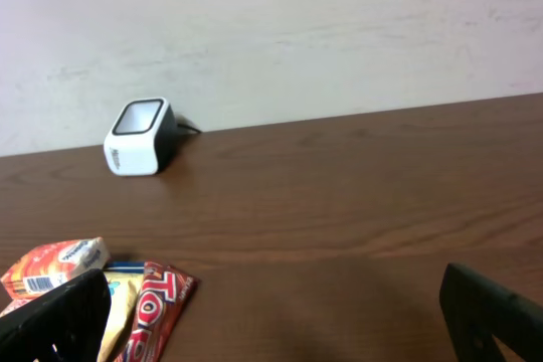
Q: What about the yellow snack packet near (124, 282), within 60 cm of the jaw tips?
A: yes
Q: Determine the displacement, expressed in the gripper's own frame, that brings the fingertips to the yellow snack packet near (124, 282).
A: left: 13.2 cm / down: 13.4 cm / forward: 15.5 cm
